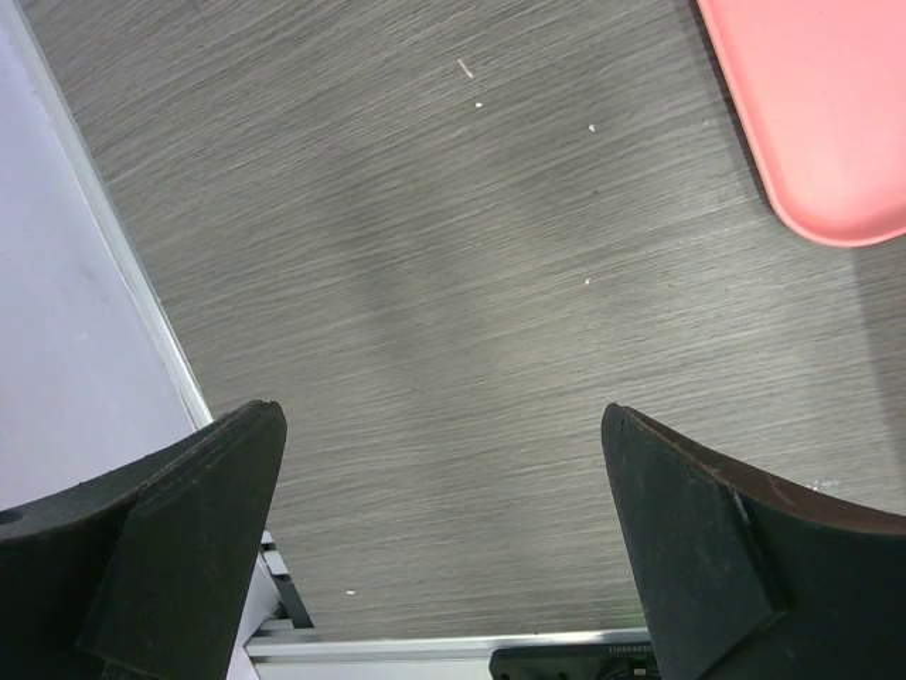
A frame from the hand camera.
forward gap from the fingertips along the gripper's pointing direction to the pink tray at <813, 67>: 14.6 centimeters
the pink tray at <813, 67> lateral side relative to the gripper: right
